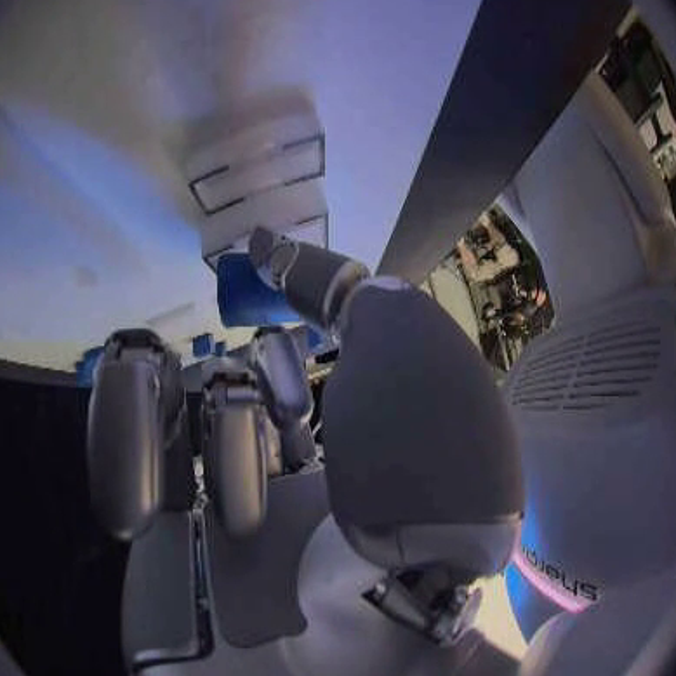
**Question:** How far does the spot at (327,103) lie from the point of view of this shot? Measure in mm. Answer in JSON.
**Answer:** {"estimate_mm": 78}

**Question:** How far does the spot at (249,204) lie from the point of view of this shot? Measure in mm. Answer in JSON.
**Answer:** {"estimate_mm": 97}

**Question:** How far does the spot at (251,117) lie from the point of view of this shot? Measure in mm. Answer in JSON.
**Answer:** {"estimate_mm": 71}

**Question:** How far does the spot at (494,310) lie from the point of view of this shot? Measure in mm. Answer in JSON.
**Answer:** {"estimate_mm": 2365}

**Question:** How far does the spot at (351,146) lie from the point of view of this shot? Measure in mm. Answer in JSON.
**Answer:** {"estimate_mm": 103}

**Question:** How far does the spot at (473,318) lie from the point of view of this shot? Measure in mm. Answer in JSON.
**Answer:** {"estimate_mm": 2513}

